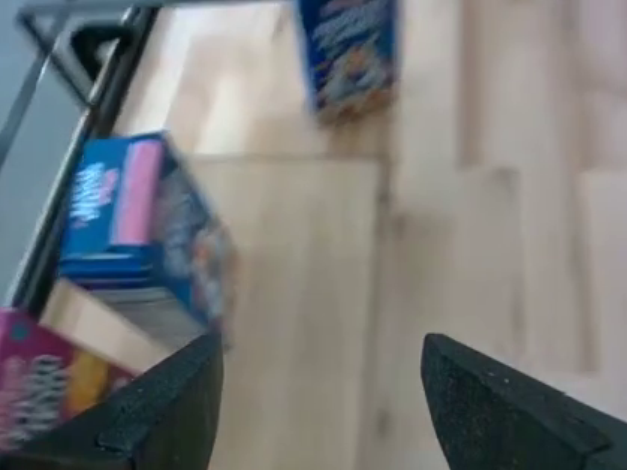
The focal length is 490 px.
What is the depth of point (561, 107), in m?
0.383
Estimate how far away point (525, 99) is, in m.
0.392
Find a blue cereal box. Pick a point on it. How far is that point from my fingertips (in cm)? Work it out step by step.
Where the fingertips would meet: at (324, 354), depth ≈ 11.0 cm
Blue cereal box: at (147, 256), depth ≈ 20.1 cm
Ahead = object depth - fingertip depth = 20.1 - 11.0 = 9.1 cm
Right of the fingertips ≈ -6.5 cm
Down from the fingertips ≈ -2.4 cm
Total distance = sqrt(ahead^2 + right^2 + down^2) = sqrt(9.1^2 + (-6.5)^2 + (-2.4)^2) = 11.4 cm
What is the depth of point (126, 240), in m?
0.200
